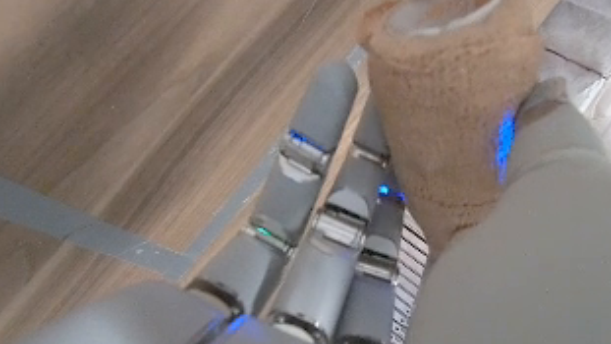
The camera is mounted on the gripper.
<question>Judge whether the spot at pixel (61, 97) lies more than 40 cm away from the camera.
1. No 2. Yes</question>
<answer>1. No</answer>
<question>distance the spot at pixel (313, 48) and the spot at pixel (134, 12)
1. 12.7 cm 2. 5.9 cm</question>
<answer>1. 12.7 cm</answer>
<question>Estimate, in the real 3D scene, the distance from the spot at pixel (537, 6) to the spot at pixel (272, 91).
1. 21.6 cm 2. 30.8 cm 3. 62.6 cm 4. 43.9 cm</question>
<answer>4. 43.9 cm</answer>
